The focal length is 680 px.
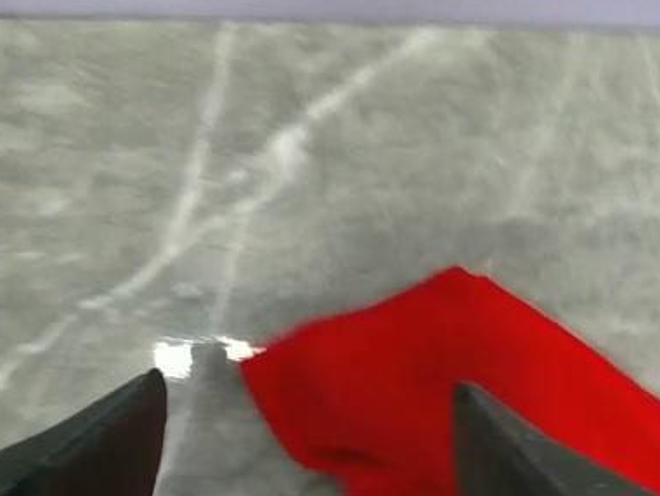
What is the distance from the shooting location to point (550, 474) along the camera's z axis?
0.089 meters

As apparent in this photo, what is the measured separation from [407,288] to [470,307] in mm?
21

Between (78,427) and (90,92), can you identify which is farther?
(90,92)

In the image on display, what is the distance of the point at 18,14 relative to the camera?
0.755ft

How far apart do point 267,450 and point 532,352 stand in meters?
0.091

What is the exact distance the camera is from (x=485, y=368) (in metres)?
0.216

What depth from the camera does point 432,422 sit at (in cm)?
21.0

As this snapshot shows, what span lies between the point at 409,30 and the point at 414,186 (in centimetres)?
5.2

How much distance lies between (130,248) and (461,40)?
0.129 meters

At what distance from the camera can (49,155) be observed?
8.73 inches

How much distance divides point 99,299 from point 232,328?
0.044 meters

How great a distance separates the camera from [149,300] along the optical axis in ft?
0.714

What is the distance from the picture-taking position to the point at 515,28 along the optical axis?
23.5 cm

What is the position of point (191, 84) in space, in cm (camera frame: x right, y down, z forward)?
(-4.5, -5.3, 22.7)

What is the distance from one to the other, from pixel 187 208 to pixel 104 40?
61 millimetres

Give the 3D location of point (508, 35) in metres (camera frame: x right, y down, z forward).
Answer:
(0.060, -0.071, 0.235)

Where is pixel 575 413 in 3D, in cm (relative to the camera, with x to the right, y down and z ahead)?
(8.0, 5.4, 21.5)

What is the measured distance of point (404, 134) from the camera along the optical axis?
0.229m

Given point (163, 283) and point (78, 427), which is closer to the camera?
point (78, 427)

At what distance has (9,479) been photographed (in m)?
0.085
